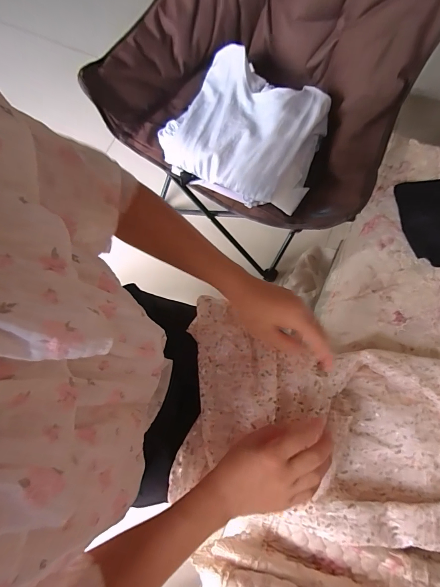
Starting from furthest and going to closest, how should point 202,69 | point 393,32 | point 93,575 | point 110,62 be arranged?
point 202,69, point 110,62, point 393,32, point 93,575

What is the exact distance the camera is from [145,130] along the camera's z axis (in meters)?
0.672

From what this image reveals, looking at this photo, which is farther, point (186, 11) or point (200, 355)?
point (186, 11)

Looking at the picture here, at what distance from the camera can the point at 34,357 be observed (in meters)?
0.184

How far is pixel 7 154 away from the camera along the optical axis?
0.204m

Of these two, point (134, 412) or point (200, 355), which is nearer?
point (134, 412)

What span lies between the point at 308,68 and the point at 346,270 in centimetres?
45.9

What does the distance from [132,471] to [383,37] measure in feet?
2.565

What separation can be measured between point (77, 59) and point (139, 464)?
1.368 m

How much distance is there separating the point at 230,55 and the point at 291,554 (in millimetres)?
888

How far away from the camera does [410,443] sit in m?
0.440

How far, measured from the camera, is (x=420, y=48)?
0.534 m

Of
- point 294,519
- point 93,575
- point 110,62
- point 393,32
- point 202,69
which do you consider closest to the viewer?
point 93,575

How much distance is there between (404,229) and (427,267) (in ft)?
0.261

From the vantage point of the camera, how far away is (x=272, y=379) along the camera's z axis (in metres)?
0.432

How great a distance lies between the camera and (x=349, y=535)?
1.285ft

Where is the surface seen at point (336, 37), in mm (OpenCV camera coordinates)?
(234, -514, 634)

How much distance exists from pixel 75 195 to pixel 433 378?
51.0 cm

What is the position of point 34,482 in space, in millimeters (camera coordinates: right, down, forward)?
(-104, 106, 177)

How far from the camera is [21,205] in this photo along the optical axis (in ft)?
0.688

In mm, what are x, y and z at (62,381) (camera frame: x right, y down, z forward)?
(-113, 63, 226)

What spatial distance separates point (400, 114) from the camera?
960 millimetres

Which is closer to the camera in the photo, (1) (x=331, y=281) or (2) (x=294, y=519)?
(2) (x=294, y=519)
